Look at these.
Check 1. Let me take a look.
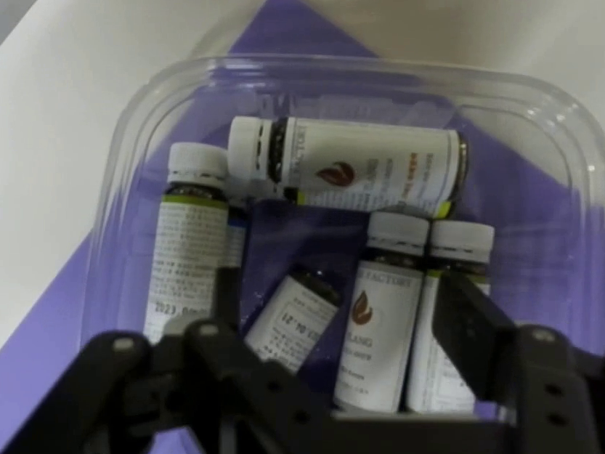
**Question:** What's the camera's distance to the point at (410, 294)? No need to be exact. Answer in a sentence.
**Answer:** It's 20 cm away.

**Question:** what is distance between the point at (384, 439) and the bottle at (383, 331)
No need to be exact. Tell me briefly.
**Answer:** Around 11 cm.

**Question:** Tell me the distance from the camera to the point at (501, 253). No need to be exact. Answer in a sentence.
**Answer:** It's 23 cm away.

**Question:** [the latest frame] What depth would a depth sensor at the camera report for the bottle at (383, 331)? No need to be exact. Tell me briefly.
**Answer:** Close to 20 cm.

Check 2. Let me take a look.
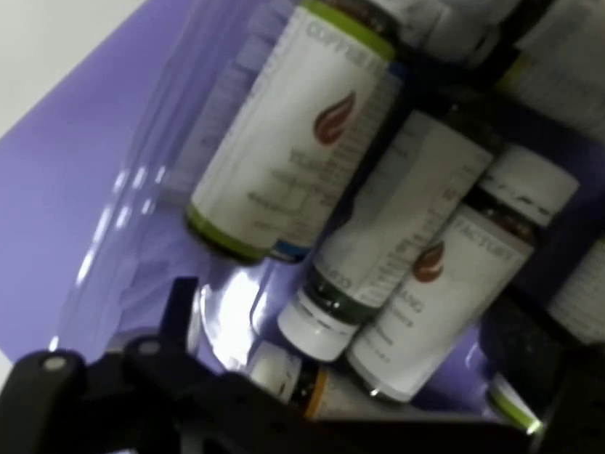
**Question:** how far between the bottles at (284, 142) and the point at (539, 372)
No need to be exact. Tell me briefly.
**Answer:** Just about 8 cm.

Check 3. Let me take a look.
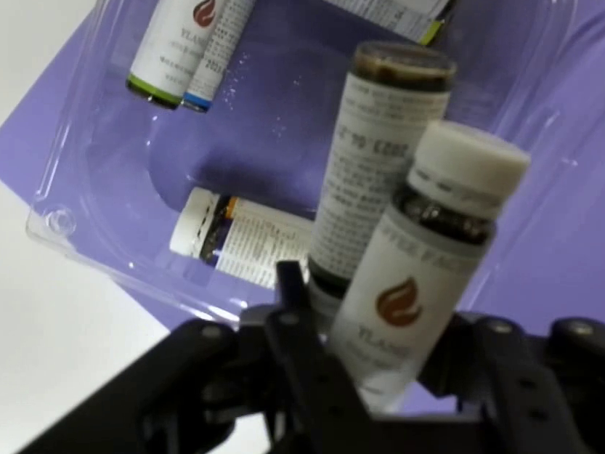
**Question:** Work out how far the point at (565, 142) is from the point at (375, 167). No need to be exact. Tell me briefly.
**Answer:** About 17 cm, straight-line.

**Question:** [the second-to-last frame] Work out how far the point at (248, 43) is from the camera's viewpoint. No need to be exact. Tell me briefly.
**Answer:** About 16 cm from the camera.

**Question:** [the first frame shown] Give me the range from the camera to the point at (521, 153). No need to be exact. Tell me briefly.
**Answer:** Estimated at 23 cm.

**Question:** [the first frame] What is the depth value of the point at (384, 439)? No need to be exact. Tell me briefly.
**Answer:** Close to 9 cm.

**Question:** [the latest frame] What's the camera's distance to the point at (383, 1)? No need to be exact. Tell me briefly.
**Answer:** Close to 23 cm.

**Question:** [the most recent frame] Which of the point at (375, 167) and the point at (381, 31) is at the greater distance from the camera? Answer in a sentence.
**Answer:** The point at (381, 31), it's more distant.

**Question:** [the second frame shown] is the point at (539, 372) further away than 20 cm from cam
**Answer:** No.

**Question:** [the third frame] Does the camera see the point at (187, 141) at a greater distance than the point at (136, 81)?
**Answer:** Yes.

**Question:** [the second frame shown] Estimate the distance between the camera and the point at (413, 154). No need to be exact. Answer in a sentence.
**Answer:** The camera is 14 cm from the point at (413, 154).

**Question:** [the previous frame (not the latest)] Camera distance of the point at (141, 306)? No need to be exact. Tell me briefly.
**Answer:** About 18 cm from the camera.

